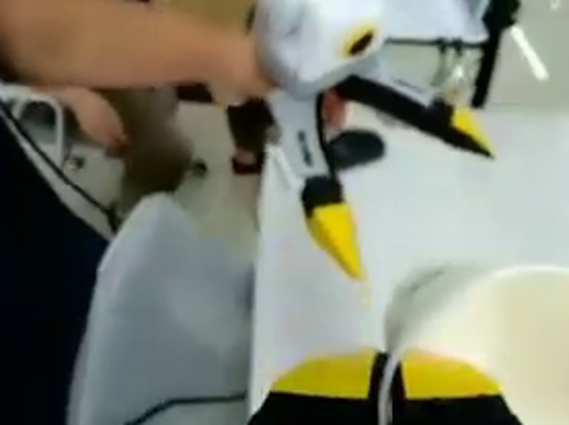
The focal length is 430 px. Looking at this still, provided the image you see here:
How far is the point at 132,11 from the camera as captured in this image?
315mm

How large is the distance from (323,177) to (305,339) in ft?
0.844

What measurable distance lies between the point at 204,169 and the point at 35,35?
154.0cm

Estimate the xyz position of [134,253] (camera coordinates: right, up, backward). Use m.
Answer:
(-0.141, -0.040, -0.390)

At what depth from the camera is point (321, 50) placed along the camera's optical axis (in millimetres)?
253

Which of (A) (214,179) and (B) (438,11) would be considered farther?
(A) (214,179)

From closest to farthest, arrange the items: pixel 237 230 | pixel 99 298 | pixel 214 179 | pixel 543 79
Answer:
pixel 99 298, pixel 237 230, pixel 214 179, pixel 543 79

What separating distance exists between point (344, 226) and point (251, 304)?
0.295 m

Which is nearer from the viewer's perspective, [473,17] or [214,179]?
[473,17]

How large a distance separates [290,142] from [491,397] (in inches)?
8.60

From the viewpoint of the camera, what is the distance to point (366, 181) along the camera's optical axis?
1.968 feet

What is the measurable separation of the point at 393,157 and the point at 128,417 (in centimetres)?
49.4

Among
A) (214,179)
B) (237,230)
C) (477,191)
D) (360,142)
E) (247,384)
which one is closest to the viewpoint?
(247,384)

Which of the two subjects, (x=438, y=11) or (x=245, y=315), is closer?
(x=245, y=315)

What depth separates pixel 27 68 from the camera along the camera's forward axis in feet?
1.049

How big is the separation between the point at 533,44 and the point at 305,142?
9.110ft

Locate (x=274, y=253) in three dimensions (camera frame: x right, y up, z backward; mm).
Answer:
(-13, -51, -542)

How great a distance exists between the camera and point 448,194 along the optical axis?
0.571m

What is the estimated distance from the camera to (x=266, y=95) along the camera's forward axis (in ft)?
0.960

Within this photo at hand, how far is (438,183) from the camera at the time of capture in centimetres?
58.5

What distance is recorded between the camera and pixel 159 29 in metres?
0.315

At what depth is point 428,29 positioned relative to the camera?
1.889 feet

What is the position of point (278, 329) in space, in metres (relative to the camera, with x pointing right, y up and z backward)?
(-0.010, -0.131, -0.480)
